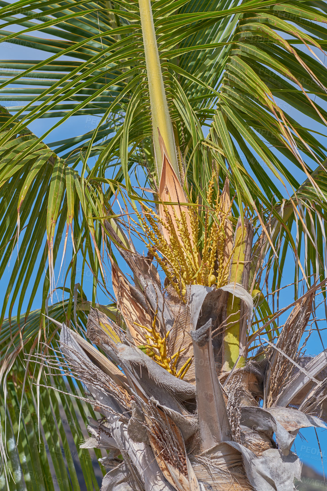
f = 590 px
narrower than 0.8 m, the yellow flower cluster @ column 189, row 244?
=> Yes
